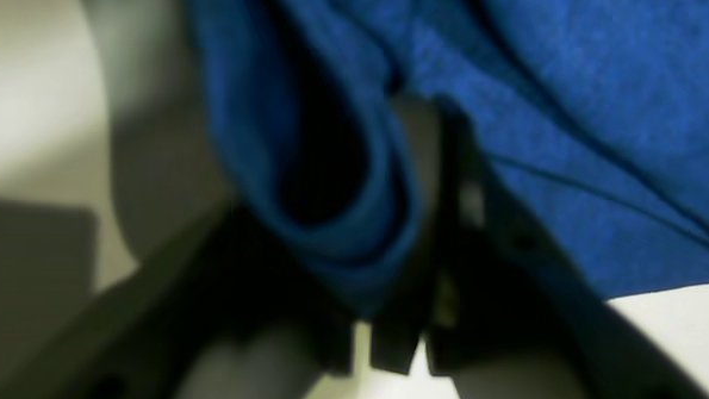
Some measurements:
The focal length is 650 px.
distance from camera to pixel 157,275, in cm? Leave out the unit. 8.1
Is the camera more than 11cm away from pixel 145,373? No
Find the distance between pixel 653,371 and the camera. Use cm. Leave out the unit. 6.6
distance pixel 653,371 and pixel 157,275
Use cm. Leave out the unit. 5.7
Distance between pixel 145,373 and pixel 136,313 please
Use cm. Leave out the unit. 1.0
